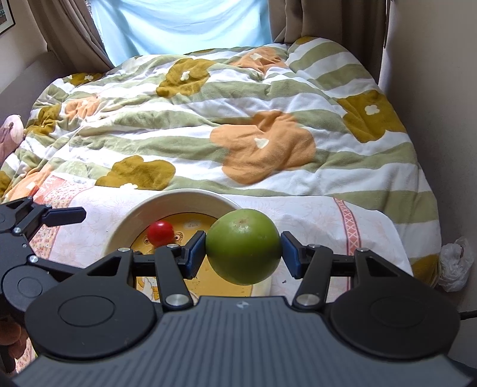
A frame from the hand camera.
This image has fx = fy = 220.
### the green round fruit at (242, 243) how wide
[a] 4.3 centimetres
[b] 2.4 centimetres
[a] 4.3 centimetres

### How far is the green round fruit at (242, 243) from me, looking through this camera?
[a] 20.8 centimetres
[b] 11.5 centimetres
[b] 11.5 centimetres

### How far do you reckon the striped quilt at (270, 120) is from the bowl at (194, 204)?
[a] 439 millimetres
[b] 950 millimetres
[a] 439 millimetres

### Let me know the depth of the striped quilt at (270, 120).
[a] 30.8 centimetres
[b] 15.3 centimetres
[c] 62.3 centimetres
[c] 62.3 centimetres

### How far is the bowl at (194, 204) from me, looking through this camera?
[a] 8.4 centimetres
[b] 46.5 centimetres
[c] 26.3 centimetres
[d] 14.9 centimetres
[c] 26.3 centimetres

